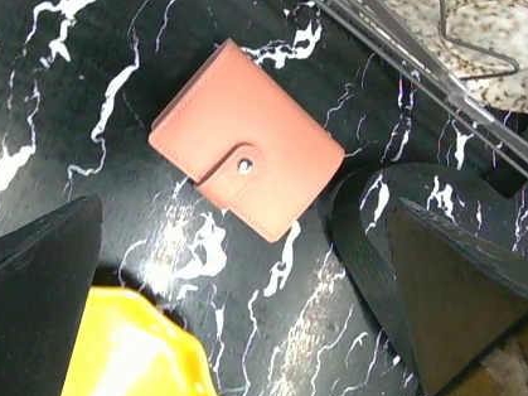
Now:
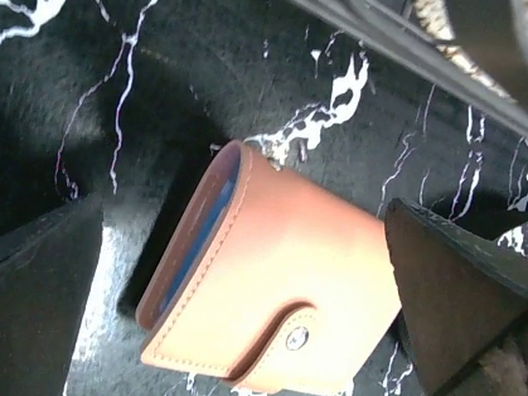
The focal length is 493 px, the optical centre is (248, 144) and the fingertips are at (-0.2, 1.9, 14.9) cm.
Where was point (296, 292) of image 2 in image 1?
[248, 136]
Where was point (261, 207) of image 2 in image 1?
[232, 72]
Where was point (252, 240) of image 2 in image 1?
[223, 91]
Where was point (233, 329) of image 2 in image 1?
[204, 144]
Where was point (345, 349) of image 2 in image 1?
[280, 195]
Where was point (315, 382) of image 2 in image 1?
[257, 217]
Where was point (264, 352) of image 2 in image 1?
[221, 165]
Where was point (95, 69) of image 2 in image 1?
out of view
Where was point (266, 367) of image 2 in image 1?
[222, 179]
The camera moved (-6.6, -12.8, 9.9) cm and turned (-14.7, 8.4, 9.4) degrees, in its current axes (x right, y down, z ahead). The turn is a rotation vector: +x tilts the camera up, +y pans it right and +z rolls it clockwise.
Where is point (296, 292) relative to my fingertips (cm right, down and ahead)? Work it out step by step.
Same point in image 1: (248, 136)
Lens distortion: small
Without the rotation = (248, 136) rotated by (14.7, -8.4, -9.4) degrees = (162, 12)
Shift in y = 12 − 292 = -280 px
Pixels from centre = 12 − 144 = -132 px
Depth = (focal length × move down − pixels from centre × move ahead) ÷ shift = (493 × (-12.8) − (-132) × 9.9) ÷ (-280) = (-6310.4 − (-1306.8)) ÷ (-280) = -5003.6 ÷ (-280) = 17.9 cm
Right of the camera = (x − centre x) × depth ÷ focal length = (296 − 248) × 17.9 ÷ 493 = 1.7 cm
Down from the camera = (y − centre y) × depth ÷ focal length = (292 − 144) × 17.9 ÷ 493 = 5.4 cm
Offset = (right, down, depth) − fingertips = (1.7, 5.4, 17.9) − (-0.2, 1.9, 14.9) = (1.9, 3.5, 3.0) cm
Between the fingers? no
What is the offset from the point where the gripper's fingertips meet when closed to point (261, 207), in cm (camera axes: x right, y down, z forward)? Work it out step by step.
Same point in image 1: (232, 72)
Lens distortion: small
Without the rotation = (232, 72) rotated by (14.7, -8.4, -9.4) degrees = (131, -57)
Shift in y = -57 − 207 = -264 px
Pixels from centre = -57 − 144 = -201 px
Depth = (focal length × move down − pixels from centre × move ahead) ÷ shift = (493 × (-12.8) − (-201) × 9.9) ÷ (-264) = (-6310.4 − (-1989.9)) ÷ (-264) = -4320.5 ÷ (-264) = 16.4 cm
Right of the camera = (x − centre x) × depth ÷ focal length = (261 − 248) × 16.4 ÷ 493 = 0.4 cm
Down from the camera = (y − centre y) × depth ÷ focal length = (207 − 144) × 16.4 ÷ 493 = 2.1 cm
Offset = (right, down, depth) − fingertips = (0.4, 2.1, 16.4) − (-0.2, 1.9, 14.9) = (0.6, 0.2, 1.5) cm
Between the fingers? maybe
